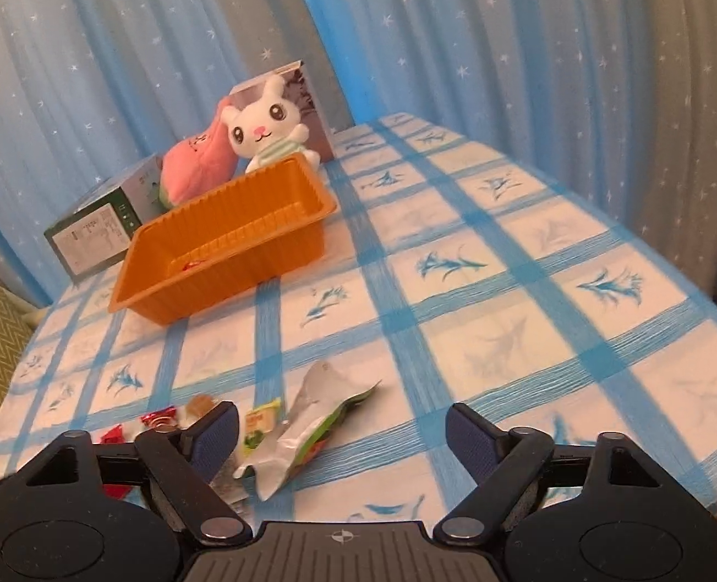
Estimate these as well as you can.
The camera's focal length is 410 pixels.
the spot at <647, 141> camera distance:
85.2 cm
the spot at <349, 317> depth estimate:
35.9 cm
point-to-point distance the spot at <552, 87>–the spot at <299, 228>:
76.0 cm
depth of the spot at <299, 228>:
39.7 cm
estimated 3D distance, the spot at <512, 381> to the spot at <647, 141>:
101.7 cm
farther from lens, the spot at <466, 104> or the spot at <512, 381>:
The spot at <466, 104>
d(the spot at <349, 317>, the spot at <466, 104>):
69.6 cm
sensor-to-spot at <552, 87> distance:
78.8 cm
